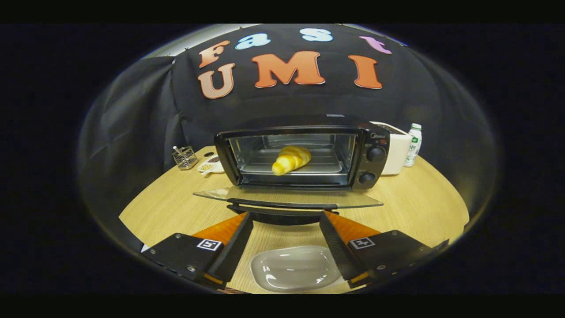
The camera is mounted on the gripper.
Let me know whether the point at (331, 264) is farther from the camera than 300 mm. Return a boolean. False
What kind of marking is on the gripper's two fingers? Each one has a square fiducial-style tag on it.
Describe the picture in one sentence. A fisheye view of a gripper facing an open toaster oven with a croissant-like item inside, on a wooden table with a dish in front and large letters on the cloth behind.
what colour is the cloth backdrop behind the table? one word Black
